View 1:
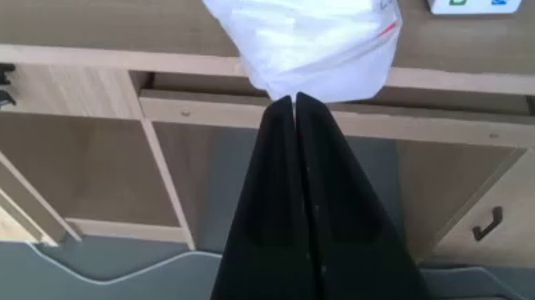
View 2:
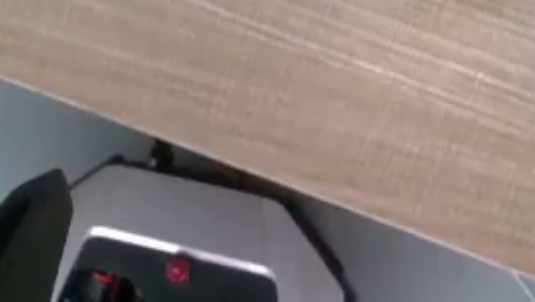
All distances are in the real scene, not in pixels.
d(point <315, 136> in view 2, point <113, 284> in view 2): 59.2cm
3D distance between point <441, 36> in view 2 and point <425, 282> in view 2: 76.9cm
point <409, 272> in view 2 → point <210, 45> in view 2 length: 77.2cm
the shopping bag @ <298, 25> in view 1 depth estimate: 36.1cm
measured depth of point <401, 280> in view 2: 101.5cm
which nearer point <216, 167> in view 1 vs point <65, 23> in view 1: point <65, 23> in view 1
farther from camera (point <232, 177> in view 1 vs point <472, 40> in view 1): point <232, 177> in view 1
